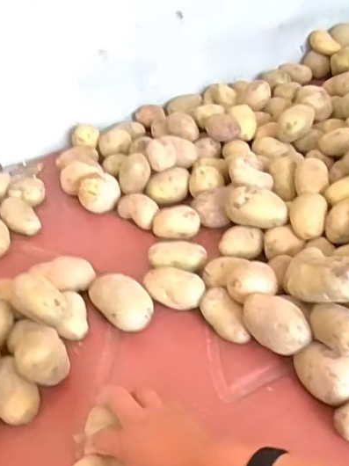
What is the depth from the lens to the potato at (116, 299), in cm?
68.8
